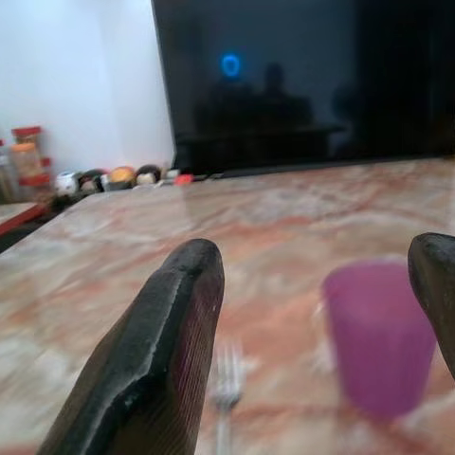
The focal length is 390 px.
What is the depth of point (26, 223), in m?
0.88
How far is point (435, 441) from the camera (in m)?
0.23
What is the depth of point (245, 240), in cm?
55.9
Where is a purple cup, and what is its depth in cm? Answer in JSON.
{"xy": [383, 336], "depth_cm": 20.9}
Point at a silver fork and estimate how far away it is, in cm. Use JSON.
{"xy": [229, 372], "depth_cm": 30.1}
